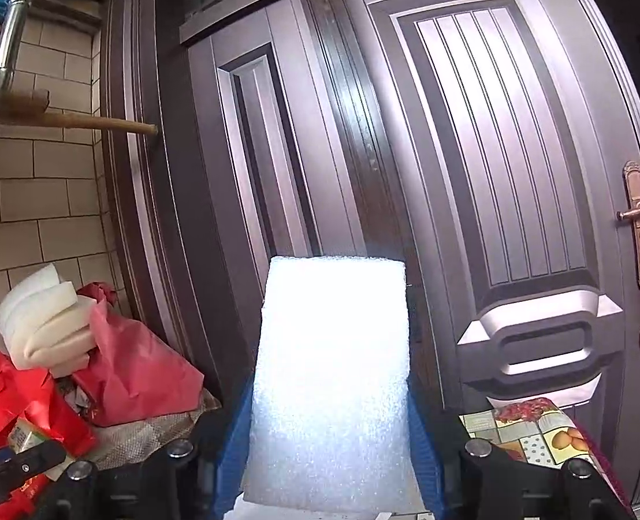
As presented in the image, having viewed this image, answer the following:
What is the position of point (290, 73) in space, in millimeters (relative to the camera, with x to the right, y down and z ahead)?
(-92, -578, 988)

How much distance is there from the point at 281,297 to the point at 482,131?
0.906 meters

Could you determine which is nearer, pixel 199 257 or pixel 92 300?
pixel 92 300

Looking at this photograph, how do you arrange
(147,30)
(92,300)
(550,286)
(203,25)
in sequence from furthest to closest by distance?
(203,25), (147,30), (550,286), (92,300)

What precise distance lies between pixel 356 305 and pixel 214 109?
1162 mm

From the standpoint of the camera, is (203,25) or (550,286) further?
(203,25)

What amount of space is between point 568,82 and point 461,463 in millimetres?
1077

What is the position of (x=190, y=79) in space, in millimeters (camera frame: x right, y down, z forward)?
(-469, -665, 1117)

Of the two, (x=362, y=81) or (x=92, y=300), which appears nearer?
(x=92, y=300)

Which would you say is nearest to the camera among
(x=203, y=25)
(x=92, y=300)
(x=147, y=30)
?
(x=92, y=300)

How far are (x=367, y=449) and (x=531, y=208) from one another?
91.7 centimetres

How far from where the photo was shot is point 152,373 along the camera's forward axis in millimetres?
771

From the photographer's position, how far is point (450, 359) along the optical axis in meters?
0.931

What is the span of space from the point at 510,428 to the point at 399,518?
313 millimetres

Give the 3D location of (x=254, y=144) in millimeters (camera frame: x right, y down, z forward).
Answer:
(-205, -363, 1061)

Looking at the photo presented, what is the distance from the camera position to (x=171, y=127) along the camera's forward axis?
1004mm

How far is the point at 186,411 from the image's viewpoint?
80.9 cm

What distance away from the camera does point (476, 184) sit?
0.862 metres

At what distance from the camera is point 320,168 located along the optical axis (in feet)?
3.243

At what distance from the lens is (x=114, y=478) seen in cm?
6.3

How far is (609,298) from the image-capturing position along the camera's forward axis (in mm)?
748

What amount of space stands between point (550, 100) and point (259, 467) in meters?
1.051

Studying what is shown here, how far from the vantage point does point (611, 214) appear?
724 mm
